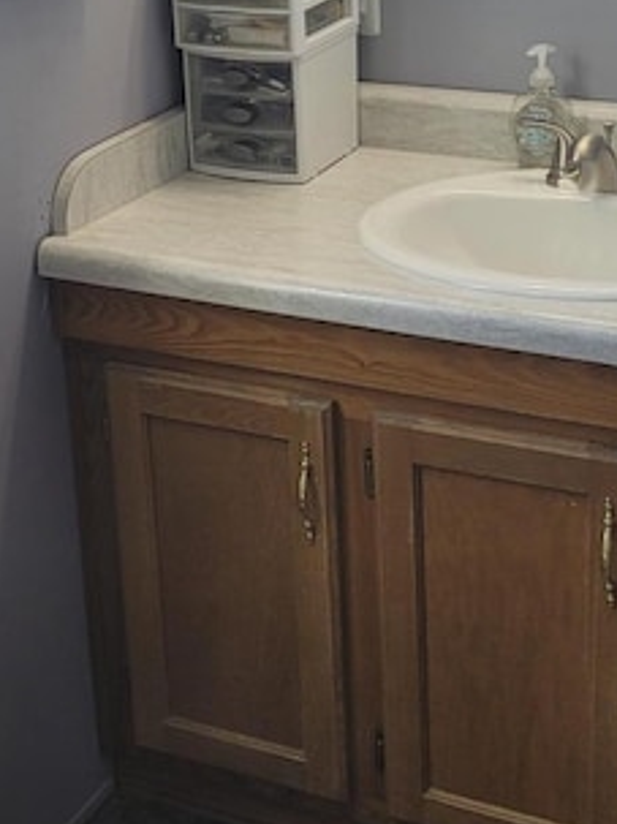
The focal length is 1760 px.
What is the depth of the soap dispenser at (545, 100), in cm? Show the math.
Opposite edges: (546, 44), (546, 170)
Actual span ≈ 16.4 cm
Apparent span = 170 − 44 = 126 px
Depth = focal length × actual span ÷ apparent span = 1760 × 16.4 ÷ 126 = 229.1 cm
